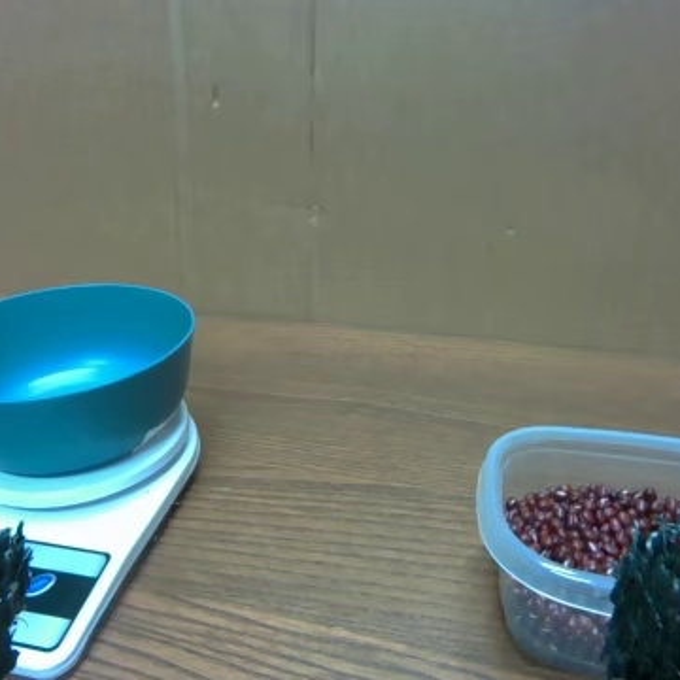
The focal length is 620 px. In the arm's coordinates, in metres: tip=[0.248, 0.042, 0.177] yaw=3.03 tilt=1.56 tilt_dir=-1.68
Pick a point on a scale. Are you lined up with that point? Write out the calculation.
Scale: pixel (93, 512)
Spot straight below the gripper: below the picture
Offset right in the picture ≈ -0.132 m
Offset up in the picture ≈ 0.199 m
Picture right, in the arm's axes = (cos(yaw), sin(yaw)) = (cos(3.03), sin(3.03)) = (-0.994, 0.111)
Picture up, in the arm's axes = (-sin(yaw), cos(yaw)) = (-0.111, -0.994)
Move = offset right * picture right + offset up * picture up = -0.132 * (-0.994, 0.111) + 0.199 * (-0.111, -0.994) = (0.109, -0.212) m
Target = tip + move = (0.248, 0.042) + (0.109, -0.212) = (0.357, -0.170) m
Distance to move = sqrt(0.109^2 + (-0.212)^2) = 0.238 m
Lined up (within 0.02 m)? 0.238 >= 0.02, so no
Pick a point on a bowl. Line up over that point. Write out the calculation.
Bowl: pixel (48, 374)
Spot straight below the gripper: below the picture
Offset right in the picture ≈ -0.202 m
Offset up in the picture ≈ 0.315 m
Picture right, in the arm's axes = (cos(yaw), sin(yaw)) = (cos(3.03), sin(3.03)) = (-0.994, 0.111)
Picture up, in the arm's axes = (-sin(yaw), cos(yaw)) = (-0.111, -0.994)
Move = offset right * picture right + offset up * picture up = -0.202 * (-0.994, 0.111) + 0.315 * (-0.111, -0.994) = (0.166, -0.336) m
Target = tip + move = (0.248, 0.042) + (0.166, -0.336) = (0.414, -0.294) m
Distance to move = sqrt(0.166^2 + (-0.336)^2) = 0.375 m
Lined up before moving (within 0.02 m)? 0.375 >= 0.02, so no
